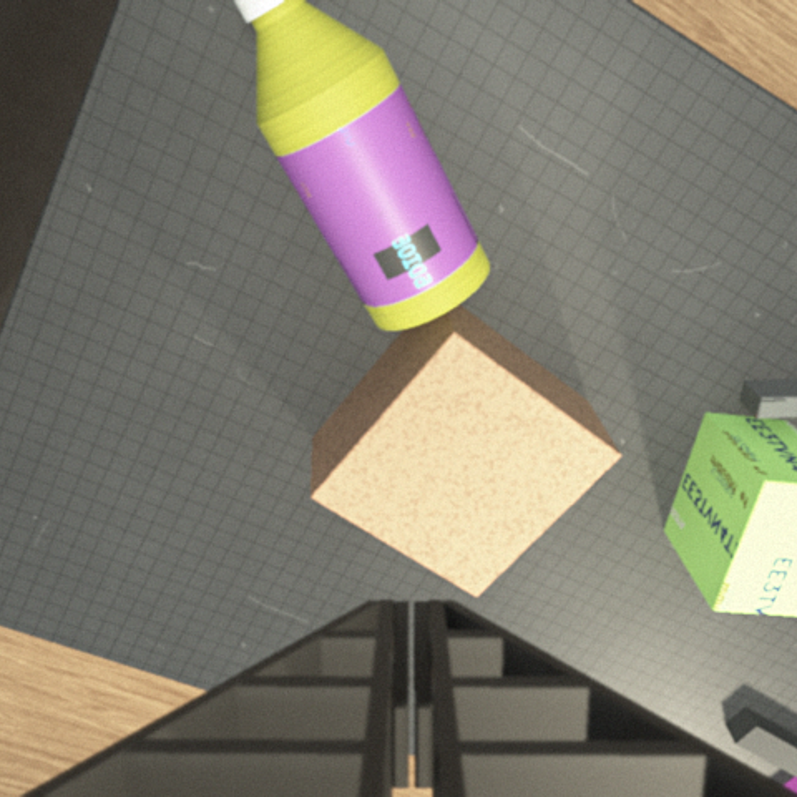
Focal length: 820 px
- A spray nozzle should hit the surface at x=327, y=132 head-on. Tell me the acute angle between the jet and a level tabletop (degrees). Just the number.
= 83
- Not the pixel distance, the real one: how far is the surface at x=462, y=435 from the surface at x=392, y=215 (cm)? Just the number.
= 12.6
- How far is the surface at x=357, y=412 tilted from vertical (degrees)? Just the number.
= 0
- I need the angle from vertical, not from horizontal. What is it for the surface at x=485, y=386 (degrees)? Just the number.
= 90
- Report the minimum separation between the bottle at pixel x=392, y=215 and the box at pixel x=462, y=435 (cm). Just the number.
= 1.2
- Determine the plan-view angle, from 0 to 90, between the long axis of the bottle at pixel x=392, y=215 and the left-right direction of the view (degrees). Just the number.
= 62
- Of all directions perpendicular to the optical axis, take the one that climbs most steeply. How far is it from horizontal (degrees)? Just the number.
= 28
